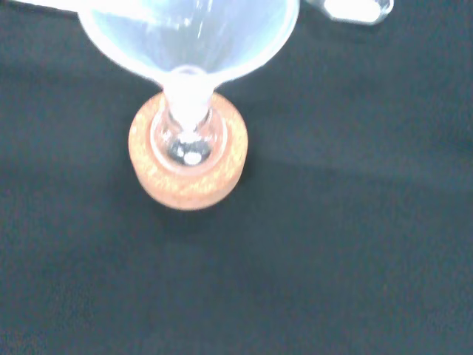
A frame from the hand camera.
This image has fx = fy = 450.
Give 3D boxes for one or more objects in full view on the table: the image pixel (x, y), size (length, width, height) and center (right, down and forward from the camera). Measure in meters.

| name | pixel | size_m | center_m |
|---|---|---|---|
| cork ring stand | [173, 190] | [0.076, 0.073, 0.032] | [-0.032, -0.016, 0.309] |

